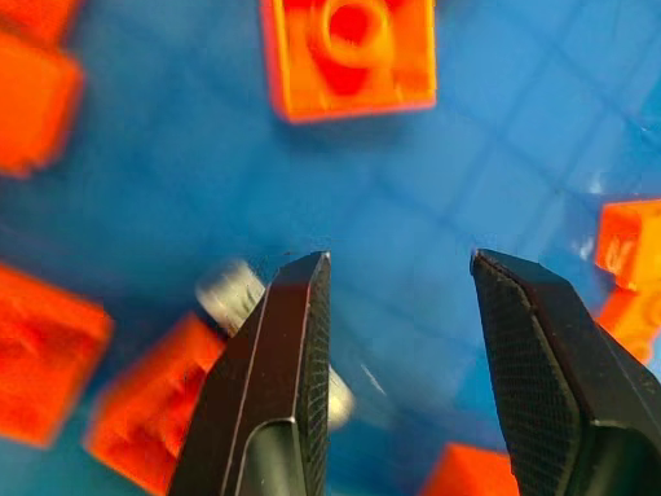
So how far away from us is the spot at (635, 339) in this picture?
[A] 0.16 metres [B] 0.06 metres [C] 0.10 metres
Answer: [A] 0.16 metres
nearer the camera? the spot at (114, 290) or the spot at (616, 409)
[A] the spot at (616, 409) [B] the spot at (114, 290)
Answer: [A] the spot at (616, 409)
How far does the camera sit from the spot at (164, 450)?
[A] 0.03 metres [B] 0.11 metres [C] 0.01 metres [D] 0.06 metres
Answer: [B] 0.11 metres
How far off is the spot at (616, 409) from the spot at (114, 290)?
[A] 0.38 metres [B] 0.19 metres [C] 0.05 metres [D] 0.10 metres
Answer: [D] 0.10 metres
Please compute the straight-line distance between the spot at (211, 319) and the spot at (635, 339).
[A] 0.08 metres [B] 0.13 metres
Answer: [B] 0.13 metres
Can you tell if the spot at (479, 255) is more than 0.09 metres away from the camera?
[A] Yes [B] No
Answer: [A] Yes
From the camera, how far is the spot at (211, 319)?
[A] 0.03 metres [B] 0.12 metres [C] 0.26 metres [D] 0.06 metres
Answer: [B] 0.12 metres
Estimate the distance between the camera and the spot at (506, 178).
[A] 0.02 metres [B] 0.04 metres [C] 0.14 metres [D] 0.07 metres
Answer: [C] 0.14 metres
